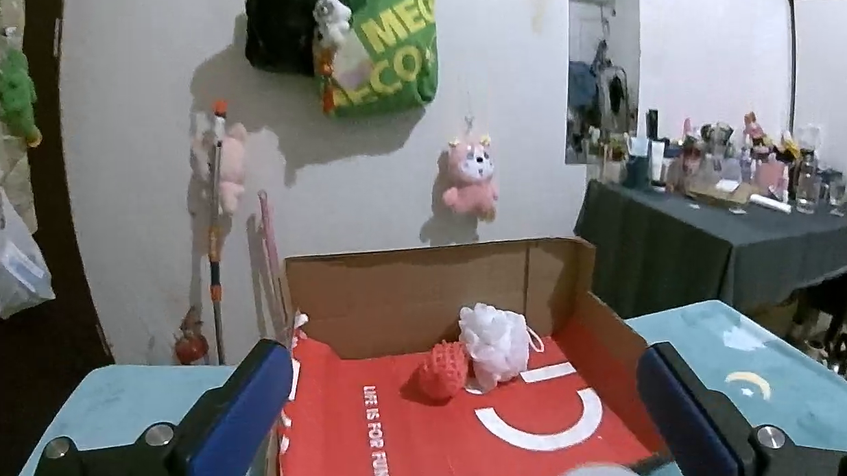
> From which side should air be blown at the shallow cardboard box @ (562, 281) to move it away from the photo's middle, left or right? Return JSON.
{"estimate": "left"}
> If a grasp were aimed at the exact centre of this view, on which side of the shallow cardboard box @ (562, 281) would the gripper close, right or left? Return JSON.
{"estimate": "left"}
